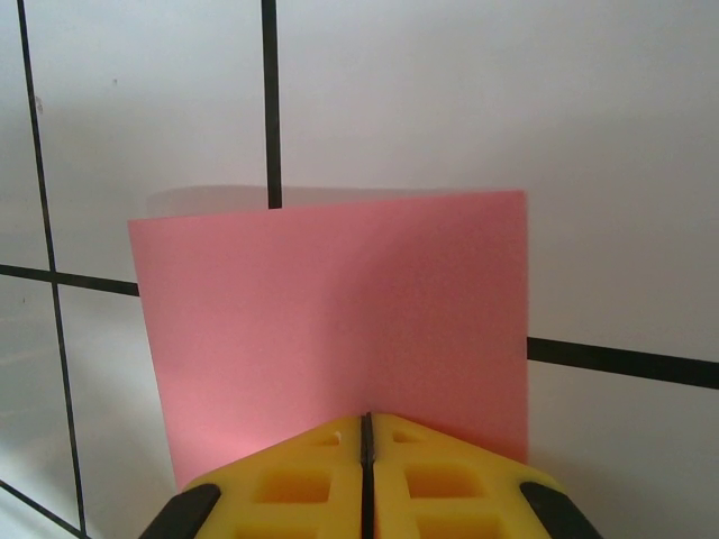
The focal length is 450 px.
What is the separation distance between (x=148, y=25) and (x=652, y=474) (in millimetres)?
142

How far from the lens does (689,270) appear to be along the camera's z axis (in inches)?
2.48

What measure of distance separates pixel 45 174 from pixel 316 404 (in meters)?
0.12

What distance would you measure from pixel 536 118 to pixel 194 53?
80 millimetres

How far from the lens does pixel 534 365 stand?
7.6 centimetres

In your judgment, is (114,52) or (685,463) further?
(114,52)

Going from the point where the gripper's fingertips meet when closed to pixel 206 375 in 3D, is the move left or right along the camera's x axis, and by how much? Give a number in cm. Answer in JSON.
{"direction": "left", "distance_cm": 4.2}

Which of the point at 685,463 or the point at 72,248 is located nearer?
the point at 685,463

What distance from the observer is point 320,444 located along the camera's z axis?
7.6 centimetres

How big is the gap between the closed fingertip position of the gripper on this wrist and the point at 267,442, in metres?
0.03

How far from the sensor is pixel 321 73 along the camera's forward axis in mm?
88

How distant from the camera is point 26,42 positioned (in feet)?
0.45

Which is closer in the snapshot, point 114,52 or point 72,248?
point 114,52

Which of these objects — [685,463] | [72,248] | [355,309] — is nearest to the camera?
[685,463]

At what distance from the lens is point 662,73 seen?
0.06 metres

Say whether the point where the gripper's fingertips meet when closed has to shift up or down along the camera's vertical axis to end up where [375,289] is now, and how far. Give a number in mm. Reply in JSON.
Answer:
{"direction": "up", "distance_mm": 31}

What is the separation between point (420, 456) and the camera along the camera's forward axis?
0.07 metres

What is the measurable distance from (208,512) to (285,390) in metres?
0.05

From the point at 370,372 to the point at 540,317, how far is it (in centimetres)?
3.5

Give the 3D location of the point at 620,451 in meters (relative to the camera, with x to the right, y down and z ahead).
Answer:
(0.042, 0.029, 0.071)

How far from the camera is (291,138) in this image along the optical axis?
0.09 m

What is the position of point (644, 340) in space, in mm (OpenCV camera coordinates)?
(43, 10, 67)

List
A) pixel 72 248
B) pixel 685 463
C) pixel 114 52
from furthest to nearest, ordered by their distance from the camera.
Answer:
1. pixel 72 248
2. pixel 114 52
3. pixel 685 463

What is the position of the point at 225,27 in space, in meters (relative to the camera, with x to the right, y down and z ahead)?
(-0.030, -0.055, 0.098)

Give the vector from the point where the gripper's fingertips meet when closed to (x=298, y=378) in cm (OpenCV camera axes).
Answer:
(-1.6, -1.1, 0.7)

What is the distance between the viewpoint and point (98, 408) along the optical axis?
0.15m

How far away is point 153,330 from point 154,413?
29 mm
